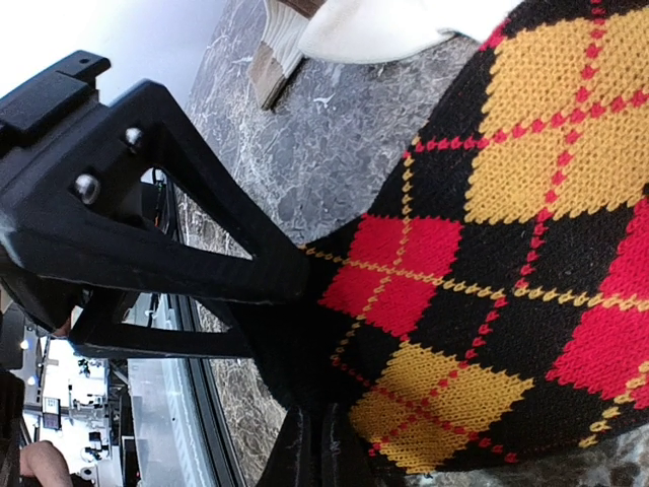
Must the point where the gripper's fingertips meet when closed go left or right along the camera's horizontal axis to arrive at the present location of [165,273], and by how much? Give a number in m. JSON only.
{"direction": "left", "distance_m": 0.035}

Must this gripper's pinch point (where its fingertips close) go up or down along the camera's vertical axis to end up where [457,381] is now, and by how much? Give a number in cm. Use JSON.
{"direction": "up", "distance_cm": 2.2}

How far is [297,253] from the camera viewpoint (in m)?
0.10

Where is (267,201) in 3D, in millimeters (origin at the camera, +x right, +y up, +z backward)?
(-25, 22, -179)

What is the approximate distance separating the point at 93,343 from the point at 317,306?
0.270 ft

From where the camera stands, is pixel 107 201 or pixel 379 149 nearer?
pixel 107 201

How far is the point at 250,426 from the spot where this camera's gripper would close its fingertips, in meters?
0.08

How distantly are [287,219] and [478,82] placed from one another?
0.346 ft

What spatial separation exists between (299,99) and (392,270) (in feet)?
0.38

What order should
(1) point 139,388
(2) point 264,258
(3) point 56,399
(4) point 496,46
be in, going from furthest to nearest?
(3) point 56,399 → (1) point 139,388 → (2) point 264,258 → (4) point 496,46

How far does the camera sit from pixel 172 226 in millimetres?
388

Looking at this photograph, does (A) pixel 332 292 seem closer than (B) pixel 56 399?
Yes

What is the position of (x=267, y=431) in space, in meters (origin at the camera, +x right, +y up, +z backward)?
(-0.022, -0.086, -0.143)

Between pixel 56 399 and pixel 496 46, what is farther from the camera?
pixel 56 399

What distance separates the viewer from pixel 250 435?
15.6 centimetres

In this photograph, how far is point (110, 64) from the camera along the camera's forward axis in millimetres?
86

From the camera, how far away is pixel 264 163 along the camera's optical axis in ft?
0.63

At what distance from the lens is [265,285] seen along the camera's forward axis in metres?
0.09

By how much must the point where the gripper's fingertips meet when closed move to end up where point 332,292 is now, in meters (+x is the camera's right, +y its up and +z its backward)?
(0.005, 0.037, -0.011)

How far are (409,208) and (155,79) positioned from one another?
632mm

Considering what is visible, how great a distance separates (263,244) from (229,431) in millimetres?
141

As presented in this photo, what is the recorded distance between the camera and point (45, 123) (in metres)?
0.07

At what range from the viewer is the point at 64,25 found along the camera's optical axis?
1.370 ft

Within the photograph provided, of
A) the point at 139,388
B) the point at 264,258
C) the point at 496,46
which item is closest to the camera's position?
the point at 496,46

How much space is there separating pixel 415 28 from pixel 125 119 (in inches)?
3.69

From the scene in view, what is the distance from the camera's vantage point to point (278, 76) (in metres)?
0.18

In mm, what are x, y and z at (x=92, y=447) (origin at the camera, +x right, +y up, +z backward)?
(-1875, -1718, -2170)
